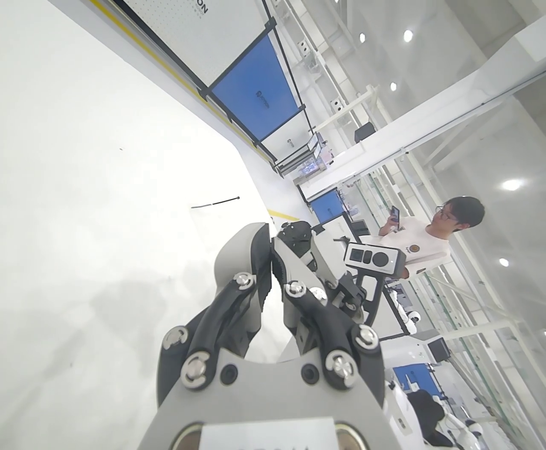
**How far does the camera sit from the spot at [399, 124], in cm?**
271.5 cm

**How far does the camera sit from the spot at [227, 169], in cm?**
51.6 cm

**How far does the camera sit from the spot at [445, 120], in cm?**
234.7 cm

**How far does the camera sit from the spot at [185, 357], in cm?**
6.7 cm

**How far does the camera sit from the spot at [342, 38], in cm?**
378.5 cm

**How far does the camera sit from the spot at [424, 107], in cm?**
247.5 cm

